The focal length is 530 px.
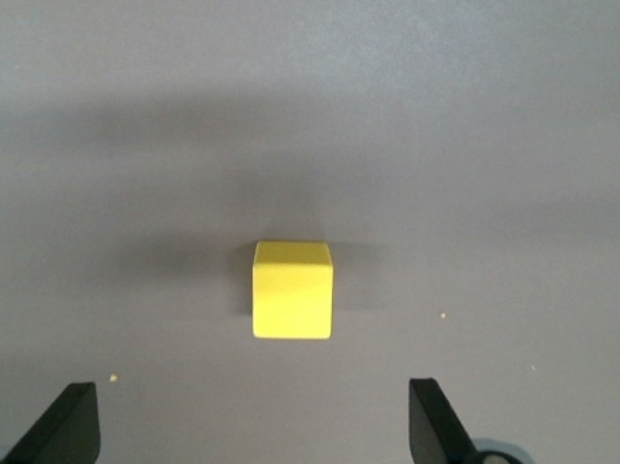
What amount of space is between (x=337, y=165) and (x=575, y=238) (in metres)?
0.176

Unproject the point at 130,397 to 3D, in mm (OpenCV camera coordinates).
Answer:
(-136, 126, 403)

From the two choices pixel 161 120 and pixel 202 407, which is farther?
pixel 202 407

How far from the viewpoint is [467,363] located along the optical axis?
0.404 m

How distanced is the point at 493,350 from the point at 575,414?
8.8cm

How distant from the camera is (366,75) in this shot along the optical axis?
0.340 meters

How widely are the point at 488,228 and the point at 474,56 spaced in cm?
11.8

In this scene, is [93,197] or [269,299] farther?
[93,197]

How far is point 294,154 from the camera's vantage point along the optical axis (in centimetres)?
35.4

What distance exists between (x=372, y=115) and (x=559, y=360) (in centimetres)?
23.3

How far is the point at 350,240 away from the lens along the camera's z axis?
37.3cm

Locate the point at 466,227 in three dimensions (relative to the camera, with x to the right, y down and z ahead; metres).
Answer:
(0.109, -0.004, 0.373)

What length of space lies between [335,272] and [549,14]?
22.0 centimetres

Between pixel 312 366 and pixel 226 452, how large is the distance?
10.0 centimetres

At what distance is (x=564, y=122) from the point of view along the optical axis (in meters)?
0.354

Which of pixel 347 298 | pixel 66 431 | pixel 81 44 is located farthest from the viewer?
pixel 347 298

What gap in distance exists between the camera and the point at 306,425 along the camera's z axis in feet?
1.361

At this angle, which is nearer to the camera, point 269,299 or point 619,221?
point 269,299

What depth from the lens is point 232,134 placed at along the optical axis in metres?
0.348

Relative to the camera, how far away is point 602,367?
0.409 meters

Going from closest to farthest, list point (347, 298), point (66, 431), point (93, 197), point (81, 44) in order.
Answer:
point (66, 431), point (81, 44), point (93, 197), point (347, 298)

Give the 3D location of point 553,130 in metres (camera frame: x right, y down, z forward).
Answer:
(0.163, -0.068, 0.355)

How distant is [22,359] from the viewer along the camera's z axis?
39.1 cm
